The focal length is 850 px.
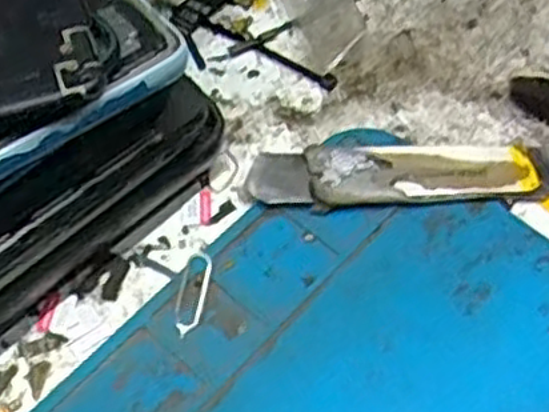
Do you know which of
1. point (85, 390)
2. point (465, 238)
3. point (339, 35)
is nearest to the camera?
point (85, 390)

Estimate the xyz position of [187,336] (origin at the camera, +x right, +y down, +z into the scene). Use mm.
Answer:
(-25, 37, 245)

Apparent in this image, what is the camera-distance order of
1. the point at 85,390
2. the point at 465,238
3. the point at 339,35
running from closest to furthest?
the point at 85,390, the point at 465,238, the point at 339,35

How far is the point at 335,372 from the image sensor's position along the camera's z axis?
235mm

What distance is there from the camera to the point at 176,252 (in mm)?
261

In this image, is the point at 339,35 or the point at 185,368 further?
the point at 339,35

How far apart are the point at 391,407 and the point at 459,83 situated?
12.2 cm

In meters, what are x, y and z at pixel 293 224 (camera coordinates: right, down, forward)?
(0.006, 0.006, 0.263)

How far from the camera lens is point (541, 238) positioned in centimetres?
26.2

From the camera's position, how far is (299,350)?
0.239 meters

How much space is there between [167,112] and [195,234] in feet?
0.143

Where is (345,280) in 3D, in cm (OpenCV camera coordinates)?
(2.1, 2.2, 25.2)

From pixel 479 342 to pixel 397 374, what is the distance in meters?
0.027

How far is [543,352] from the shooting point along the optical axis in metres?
0.241

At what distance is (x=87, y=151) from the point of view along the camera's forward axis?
0.222m

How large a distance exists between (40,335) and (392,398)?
0.101 meters

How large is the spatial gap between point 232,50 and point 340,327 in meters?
0.112

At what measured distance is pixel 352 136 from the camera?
281 millimetres

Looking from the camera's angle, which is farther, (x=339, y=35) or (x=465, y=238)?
(x=339, y=35)

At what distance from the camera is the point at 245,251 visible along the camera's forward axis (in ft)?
0.850

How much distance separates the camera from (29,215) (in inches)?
8.52

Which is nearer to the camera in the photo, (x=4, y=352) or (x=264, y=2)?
(x=4, y=352)

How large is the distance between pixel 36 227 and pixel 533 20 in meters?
0.196
